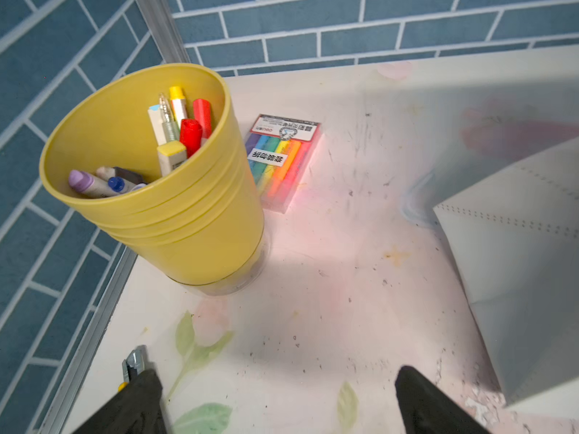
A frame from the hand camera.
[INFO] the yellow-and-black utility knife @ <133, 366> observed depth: 22 centimetres
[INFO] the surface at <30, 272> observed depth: 24 centimetres
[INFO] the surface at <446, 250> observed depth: 24 centimetres
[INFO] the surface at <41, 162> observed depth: 13 centimetres
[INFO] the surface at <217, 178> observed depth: 14 centimetres
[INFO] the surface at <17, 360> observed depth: 22 centimetres
